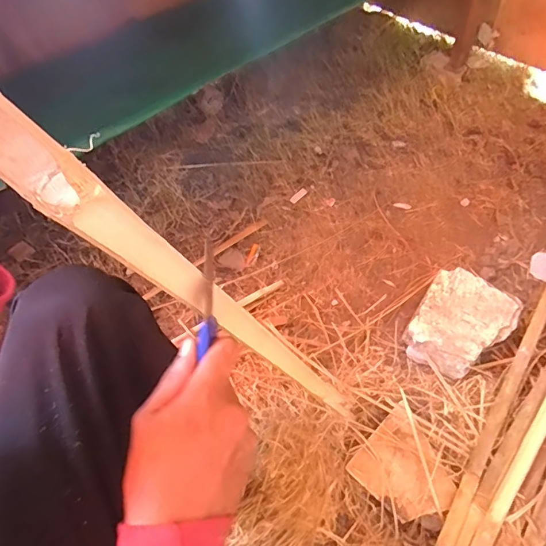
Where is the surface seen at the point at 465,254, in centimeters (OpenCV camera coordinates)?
(44.7, -4.3, 100.7)

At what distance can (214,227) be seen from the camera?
1100mm

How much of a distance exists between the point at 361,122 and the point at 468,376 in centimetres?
80.0

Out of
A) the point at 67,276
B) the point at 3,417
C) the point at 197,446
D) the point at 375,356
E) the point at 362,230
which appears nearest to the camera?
the point at 197,446

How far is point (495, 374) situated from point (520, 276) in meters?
0.27

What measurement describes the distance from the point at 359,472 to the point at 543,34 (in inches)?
56.74

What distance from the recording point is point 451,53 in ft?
4.61

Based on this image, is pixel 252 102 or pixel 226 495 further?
pixel 252 102

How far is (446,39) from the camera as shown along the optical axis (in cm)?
155.0

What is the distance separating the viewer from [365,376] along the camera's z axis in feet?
2.67

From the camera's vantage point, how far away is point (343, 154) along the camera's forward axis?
4.006 feet

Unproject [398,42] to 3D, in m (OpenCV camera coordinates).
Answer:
(0.428, -0.790, 1.483)

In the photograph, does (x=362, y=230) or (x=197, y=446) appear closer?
(x=197, y=446)

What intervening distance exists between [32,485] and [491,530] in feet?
2.05

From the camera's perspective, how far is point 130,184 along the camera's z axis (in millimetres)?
1162

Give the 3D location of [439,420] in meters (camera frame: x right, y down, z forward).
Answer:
(0.287, 0.255, 0.747)

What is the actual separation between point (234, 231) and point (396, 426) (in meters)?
0.59

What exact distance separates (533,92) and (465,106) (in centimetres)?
26.6

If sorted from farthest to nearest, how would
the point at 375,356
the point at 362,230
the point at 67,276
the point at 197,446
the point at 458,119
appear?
1. the point at 458,119
2. the point at 362,230
3. the point at 375,356
4. the point at 67,276
5. the point at 197,446

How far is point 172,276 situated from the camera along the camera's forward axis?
0.892ft

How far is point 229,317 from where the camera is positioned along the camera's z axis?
0.33m

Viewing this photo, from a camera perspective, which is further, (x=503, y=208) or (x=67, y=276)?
(x=503, y=208)

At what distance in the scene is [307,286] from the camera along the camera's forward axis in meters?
0.98
